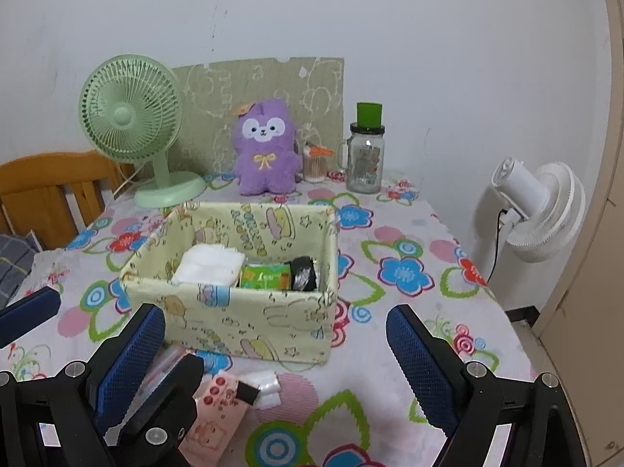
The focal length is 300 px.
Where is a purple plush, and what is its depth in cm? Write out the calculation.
Position in the image: (265, 147)
Edge pixels: (235, 148), (295, 145)
Size in the image = sqrt((295 - 235)^2 + (148 - 145)^2) = 60 px
Physical size: about 12.6 cm
Depth = focal length * physical size / size in the image = 300 * 12.6 / 60 = 63.0 cm
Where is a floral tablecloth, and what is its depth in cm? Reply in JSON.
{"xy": [373, 377], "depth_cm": 24.3}
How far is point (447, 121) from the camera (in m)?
0.627
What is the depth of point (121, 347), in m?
0.080
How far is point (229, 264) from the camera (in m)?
0.313
